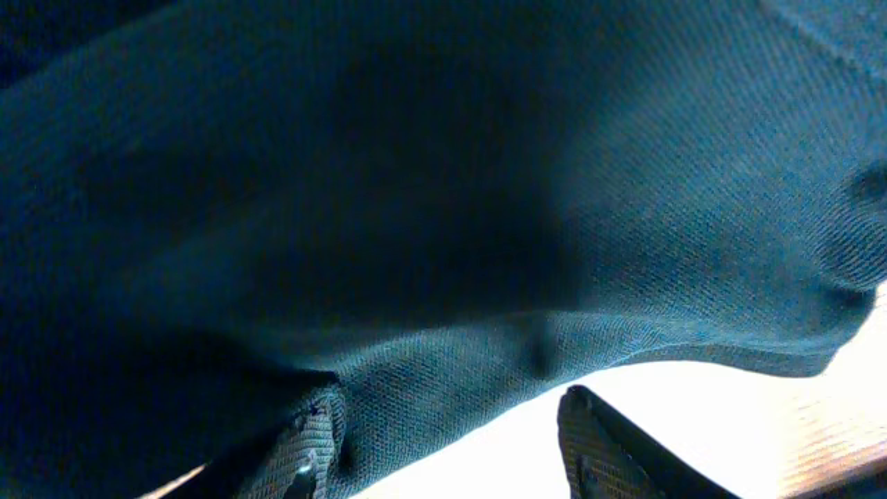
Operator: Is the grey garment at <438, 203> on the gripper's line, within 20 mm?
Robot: nope
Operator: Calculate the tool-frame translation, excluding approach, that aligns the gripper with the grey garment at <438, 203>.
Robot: left: 1 mm and up: 39 mm
